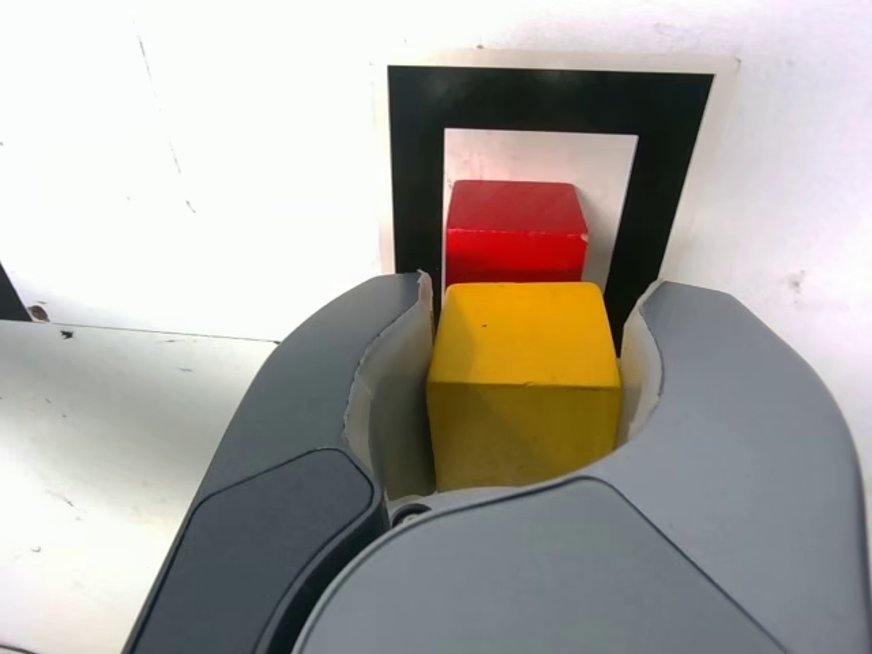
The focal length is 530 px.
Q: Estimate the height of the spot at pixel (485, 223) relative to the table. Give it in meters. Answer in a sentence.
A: Relative to the table, the height of the spot at pixel (485, 223) is 0.034 m.
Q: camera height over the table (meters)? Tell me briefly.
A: The camera is 0.177 m above the table.
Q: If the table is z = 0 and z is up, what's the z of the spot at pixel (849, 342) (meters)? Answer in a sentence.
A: Measured up from the table, the spot at pixel (849, 342) is at 0.000 m.
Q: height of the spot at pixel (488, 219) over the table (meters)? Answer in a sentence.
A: Measured up from the table, the spot at pixel (488, 219) is at 0.031 m.
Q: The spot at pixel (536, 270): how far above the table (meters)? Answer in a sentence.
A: Measured up from the table, the spot at pixel (536, 270) is at 0.039 m.
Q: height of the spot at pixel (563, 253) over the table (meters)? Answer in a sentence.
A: Relative to the table, the height of the spot at pixel (563, 253) is 0.039 m.
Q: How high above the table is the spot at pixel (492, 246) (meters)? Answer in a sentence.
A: Relative to the table, the height of the spot at pixel (492, 246) is 0.038 m.
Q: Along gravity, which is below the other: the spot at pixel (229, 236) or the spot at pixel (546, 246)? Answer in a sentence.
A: Of the spot at pixel (229, 236) and the spot at pixel (546, 246), the spot at pixel (229, 236) is lower.
